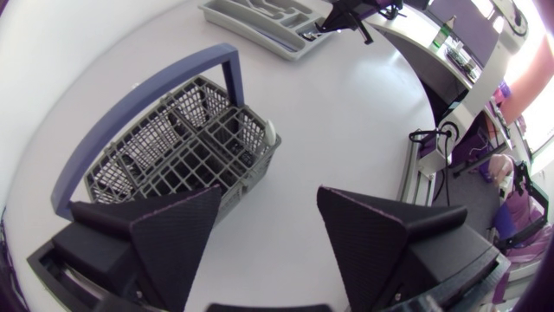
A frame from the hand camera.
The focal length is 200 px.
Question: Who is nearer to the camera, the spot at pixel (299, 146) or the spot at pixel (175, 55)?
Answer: The spot at pixel (299, 146)

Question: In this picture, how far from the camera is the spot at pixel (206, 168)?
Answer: 19.6 cm

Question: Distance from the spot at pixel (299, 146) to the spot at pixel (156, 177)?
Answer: 24.9 cm

